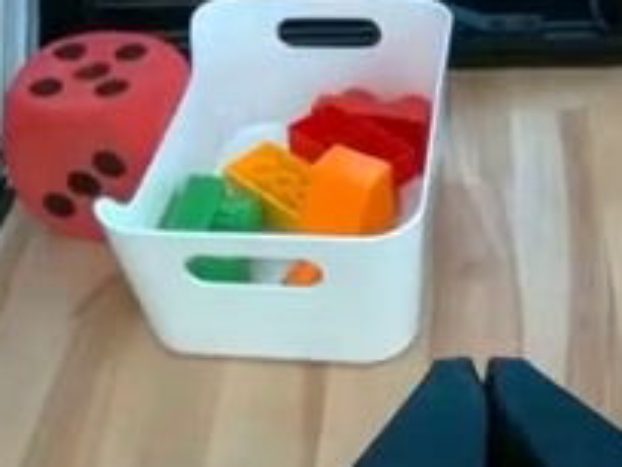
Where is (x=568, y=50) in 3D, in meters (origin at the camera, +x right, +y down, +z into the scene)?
(0.159, -0.112, 0.597)

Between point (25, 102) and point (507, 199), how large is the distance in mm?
245

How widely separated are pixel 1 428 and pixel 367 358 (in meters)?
0.160

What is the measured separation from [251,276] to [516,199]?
0.539 ft

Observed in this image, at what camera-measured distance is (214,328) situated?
435mm

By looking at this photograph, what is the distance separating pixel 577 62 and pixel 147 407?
0.338 metres

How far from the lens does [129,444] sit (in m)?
0.424

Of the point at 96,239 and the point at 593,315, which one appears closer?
the point at 593,315

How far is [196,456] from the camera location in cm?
41.4

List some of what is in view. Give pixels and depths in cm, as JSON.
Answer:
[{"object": "red dotted die", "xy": [92, 111], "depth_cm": 47.6}, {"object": "white plastic bin", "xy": [278, 267], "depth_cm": 42.4}]

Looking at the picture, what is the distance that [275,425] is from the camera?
422mm

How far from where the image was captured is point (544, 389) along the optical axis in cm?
9.4

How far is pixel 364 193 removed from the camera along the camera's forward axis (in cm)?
45.0

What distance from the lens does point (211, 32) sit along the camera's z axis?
546 mm

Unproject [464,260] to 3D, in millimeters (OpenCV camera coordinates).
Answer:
(77, 13, 485)

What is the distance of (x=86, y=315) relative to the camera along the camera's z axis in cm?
48.5
